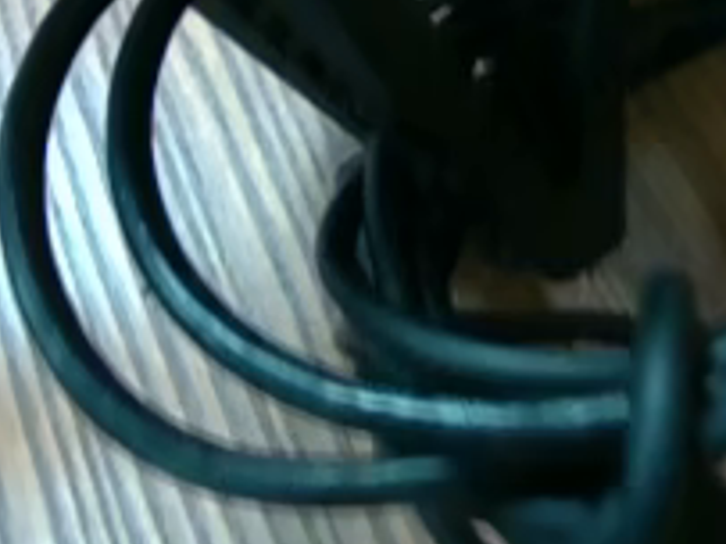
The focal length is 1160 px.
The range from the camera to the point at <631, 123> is 227mm.
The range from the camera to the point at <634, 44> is 217mm.
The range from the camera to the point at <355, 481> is 129mm.
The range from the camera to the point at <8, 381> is 273mm.
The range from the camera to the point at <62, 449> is 263mm.
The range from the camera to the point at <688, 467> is 113mm.
